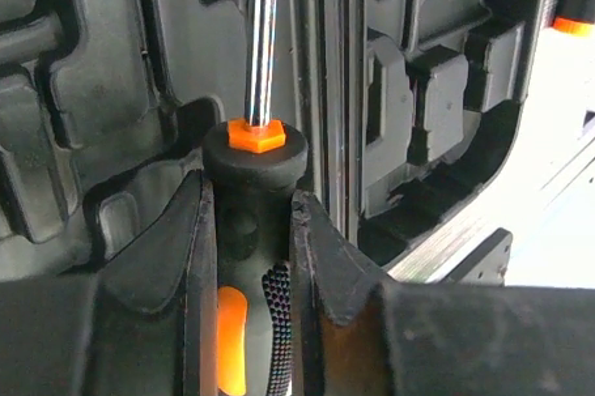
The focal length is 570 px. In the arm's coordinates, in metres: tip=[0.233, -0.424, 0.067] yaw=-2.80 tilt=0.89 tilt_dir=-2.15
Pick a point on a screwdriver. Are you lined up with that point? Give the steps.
Screwdriver: pixel (253, 147)
Where the gripper would land if it went straight down: (181, 162)
Gap right in the image: about -0.012 m (measured parallel to the ground, though from here the point appears right of the landing spot)
Gap up in the image: about 0.022 m
Image right, in the arm's axes = (cos(yaw), sin(yaw)) = (cos(-2.80), sin(-2.80)) = (-0.942, -0.335)
Image up, in the arm's axes = (-sin(yaw), cos(yaw)) = (0.335, -0.942)
Move = gap right * image right + gap up * image up = -0.012 * (-0.942, -0.335) + 0.022 * (0.335, -0.942) = (0.019, -0.017) m
Goal = tip + move = (0.233, -0.424) + (0.019, -0.017) = (0.252, -0.441) m
Length of the move = sqrt(0.019^2 + (-0.017)^2) = 0.025 m
Lined up (within 0.02 m)? 0.025 >= 0.02, so no
